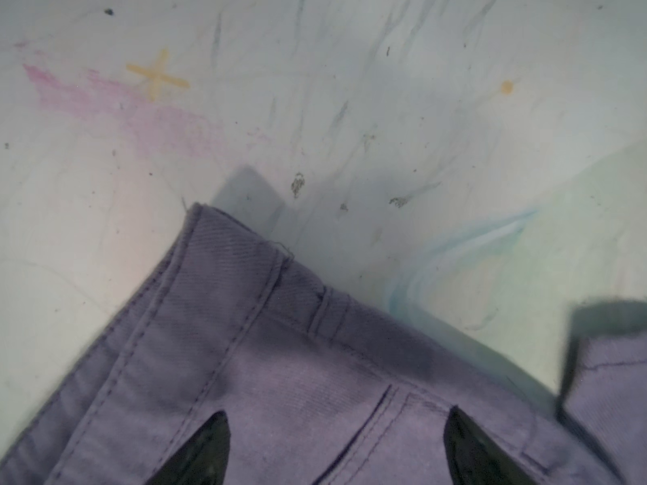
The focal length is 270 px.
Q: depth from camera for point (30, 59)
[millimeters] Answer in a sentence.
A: From the viewpoint of this photo, point (30, 59) is 113 mm away.
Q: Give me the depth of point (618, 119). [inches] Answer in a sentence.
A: Point (618, 119) sits 4.3 in from the camera.
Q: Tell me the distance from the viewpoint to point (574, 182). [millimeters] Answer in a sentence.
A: Seen from the camera, point (574, 182) lies at a depth of 110 mm.
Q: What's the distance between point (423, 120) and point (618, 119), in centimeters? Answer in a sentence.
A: Point (618, 119) lies at a distance from point (423, 120) of about 8.3 cm.
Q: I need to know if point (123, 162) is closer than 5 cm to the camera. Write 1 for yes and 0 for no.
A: 0
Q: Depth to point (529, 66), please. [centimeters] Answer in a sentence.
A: From the lens, point (529, 66) is about 10.8 cm away.
